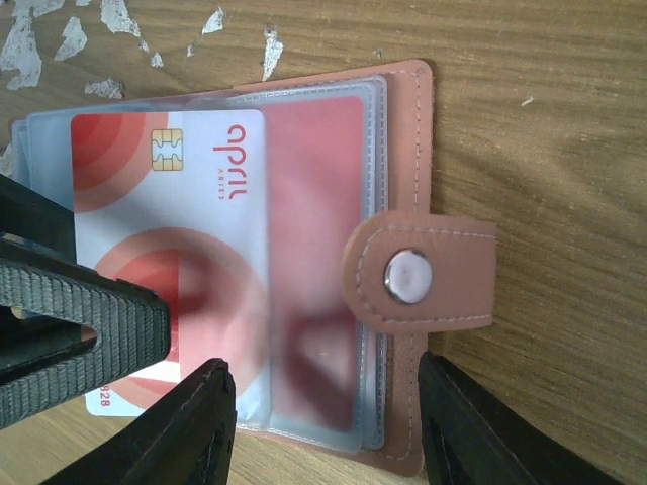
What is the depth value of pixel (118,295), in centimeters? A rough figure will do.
Approximately 9 cm

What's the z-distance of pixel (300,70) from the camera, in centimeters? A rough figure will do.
Approximately 11 cm

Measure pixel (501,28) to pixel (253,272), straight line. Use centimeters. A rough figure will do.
Approximately 9 cm

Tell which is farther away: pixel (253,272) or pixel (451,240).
Pixel (253,272)

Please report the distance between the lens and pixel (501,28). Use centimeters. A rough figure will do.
Approximately 9 cm

